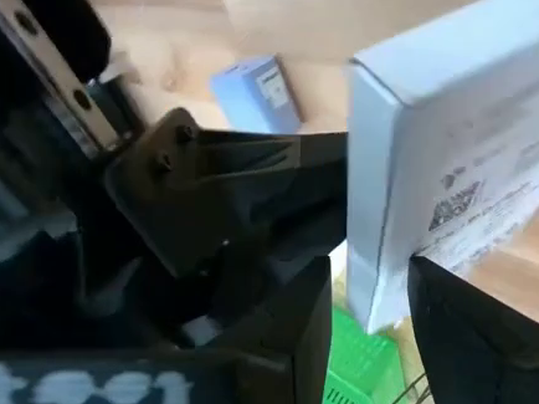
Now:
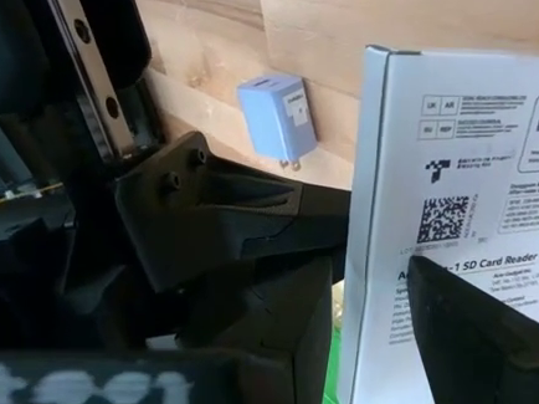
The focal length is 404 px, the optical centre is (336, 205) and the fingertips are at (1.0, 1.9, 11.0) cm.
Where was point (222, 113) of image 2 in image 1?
[203, 110]
